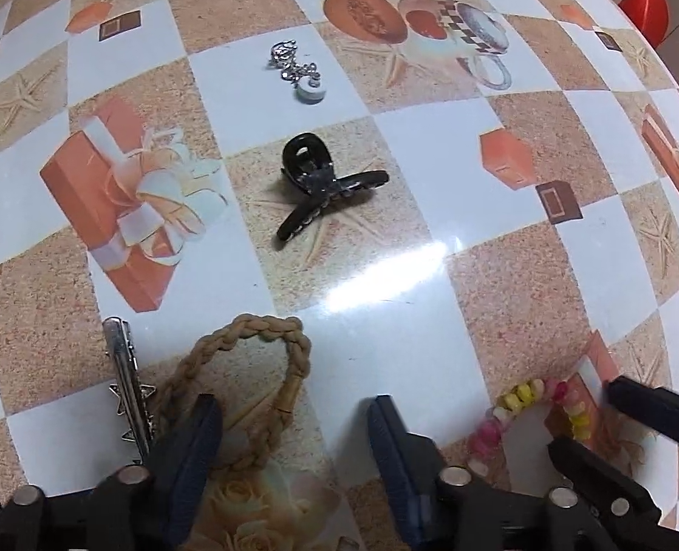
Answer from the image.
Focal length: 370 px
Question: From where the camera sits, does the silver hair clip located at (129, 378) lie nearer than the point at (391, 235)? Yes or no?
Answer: Yes

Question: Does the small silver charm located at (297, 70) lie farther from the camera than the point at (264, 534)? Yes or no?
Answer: Yes

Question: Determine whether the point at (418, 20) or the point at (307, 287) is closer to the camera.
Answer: point at (307, 287)

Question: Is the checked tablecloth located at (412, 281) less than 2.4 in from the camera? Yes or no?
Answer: No

